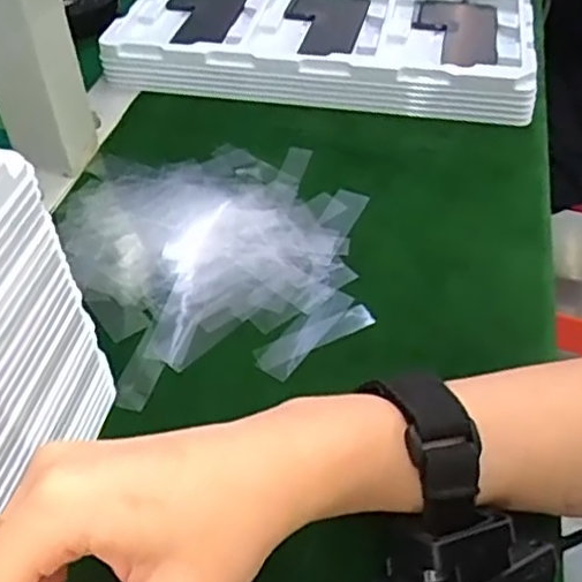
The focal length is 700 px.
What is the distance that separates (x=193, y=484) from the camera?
0.21 metres

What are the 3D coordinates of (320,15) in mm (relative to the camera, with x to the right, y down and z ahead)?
(24, -218, 545)

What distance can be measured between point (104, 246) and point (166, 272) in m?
0.04

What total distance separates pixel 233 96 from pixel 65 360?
0.29 metres

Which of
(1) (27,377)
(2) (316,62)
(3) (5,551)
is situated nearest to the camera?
(3) (5,551)

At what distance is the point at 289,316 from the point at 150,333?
0.240 ft

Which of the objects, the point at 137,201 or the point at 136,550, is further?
the point at 137,201

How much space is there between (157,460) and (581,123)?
0.73m

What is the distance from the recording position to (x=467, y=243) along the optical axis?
404mm

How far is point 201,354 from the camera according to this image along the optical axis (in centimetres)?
35.6

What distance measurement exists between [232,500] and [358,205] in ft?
0.82

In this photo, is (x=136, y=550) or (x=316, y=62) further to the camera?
(x=316, y=62)

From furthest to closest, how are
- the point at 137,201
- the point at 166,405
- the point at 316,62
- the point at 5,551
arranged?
the point at 316,62 → the point at 137,201 → the point at 166,405 → the point at 5,551

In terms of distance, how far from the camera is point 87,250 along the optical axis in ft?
1.34

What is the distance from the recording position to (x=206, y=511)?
20.9 cm

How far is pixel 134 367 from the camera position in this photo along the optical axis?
0.35 meters

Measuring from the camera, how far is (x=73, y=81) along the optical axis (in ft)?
1.40

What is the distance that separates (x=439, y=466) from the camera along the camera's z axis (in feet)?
0.80

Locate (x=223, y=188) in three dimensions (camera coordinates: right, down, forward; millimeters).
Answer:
(-43, -65, 440)

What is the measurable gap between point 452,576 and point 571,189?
720 millimetres

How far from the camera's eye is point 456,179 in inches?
17.41

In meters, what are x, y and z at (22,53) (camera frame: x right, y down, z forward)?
(-0.153, -0.135, 0.391)

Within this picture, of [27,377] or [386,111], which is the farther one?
[386,111]
